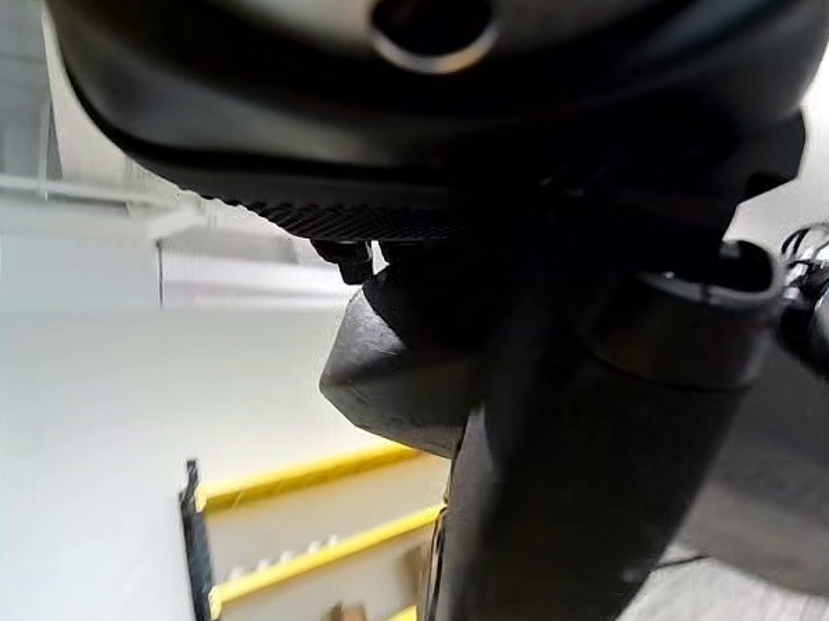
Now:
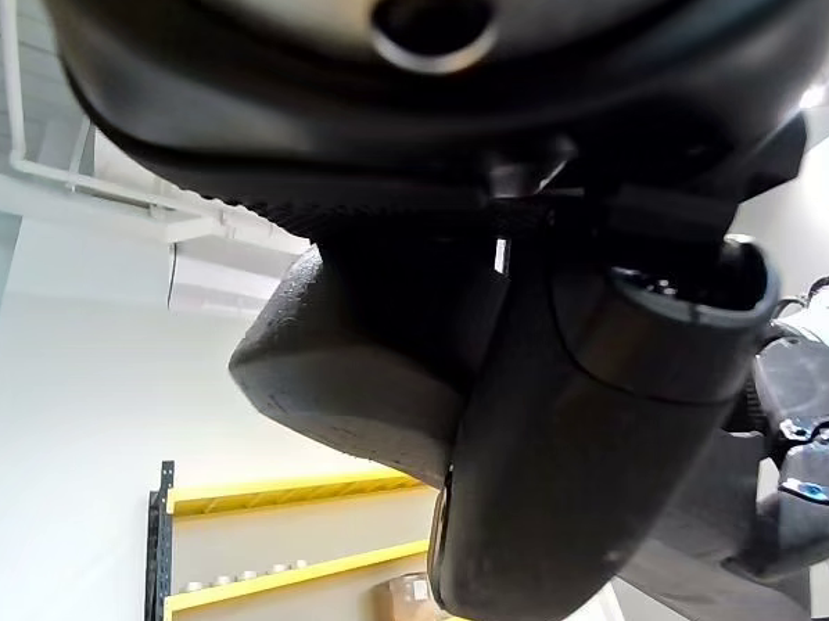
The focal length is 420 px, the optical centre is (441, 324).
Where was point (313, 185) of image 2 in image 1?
on the gripper
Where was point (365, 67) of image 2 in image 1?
on the gripper
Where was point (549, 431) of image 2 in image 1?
on the gripper
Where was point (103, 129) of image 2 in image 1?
on the gripper
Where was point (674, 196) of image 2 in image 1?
on the gripper
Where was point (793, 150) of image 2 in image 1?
on the gripper
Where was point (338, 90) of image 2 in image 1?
on the gripper
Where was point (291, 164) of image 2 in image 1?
on the gripper
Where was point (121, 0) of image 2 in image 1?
on the gripper
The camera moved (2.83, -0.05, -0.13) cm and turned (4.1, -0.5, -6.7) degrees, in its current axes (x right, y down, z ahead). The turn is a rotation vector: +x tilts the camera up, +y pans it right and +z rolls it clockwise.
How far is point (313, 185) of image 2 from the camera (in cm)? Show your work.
Same point in image 1: it moves with the camera, so can't triangulate
Depth by eye ≈ 6.7 cm
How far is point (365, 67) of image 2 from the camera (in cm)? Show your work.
Same point in image 1: it moves with the camera, so can't triangulate
Depth by eye ≈ 5.4 cm
